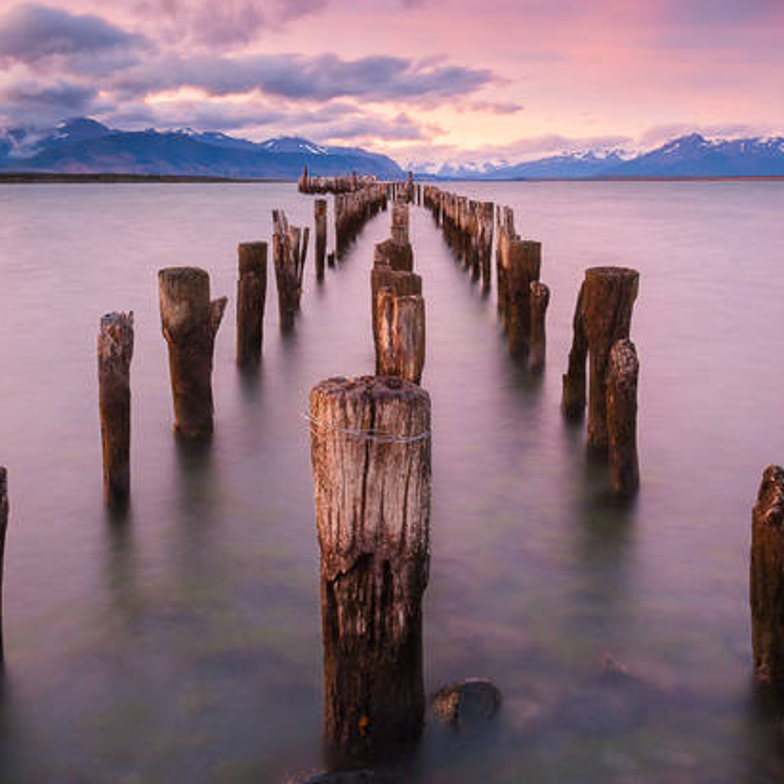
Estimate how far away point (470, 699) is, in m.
3.961
